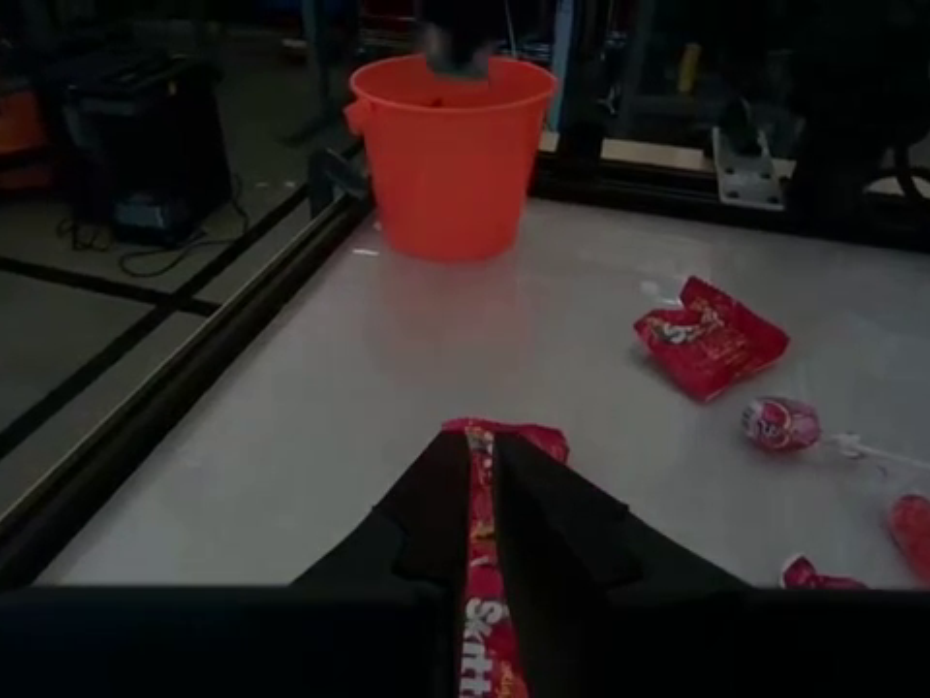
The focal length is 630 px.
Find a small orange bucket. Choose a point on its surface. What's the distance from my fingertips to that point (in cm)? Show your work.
Where the fingertips would meet: pixel (488, 464), depth: about 11.0 cm
Small orange bucket: pixel (452, 144), depth: about 40.8 cm
Ahead = object depth - fingertip depth = 40.8 - 11.0 = 29.8 cm
Right of the fingertips: about 0.4 cm
Down from the fingertips: about -15.6 cm
Total distance = sqrt(ahead^2 + right^2 + down^2) = sqrt(29.8^2 + 0.4^2 + (-15.6)^2) = 33.6 cm
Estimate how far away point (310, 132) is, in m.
3.085
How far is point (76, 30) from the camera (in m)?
2.762
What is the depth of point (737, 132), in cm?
61.1
